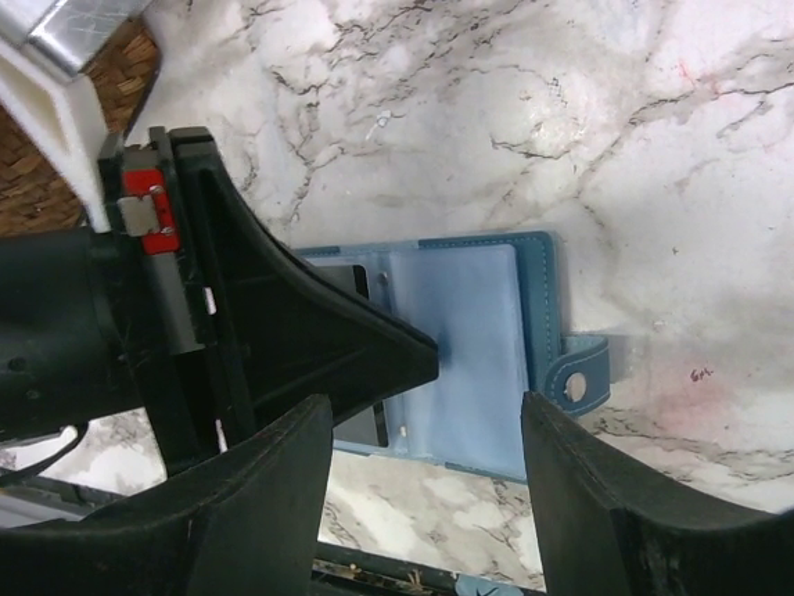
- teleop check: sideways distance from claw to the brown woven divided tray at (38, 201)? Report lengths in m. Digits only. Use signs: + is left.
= 0.221
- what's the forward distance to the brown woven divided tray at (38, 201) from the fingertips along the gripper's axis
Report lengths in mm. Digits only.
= 171
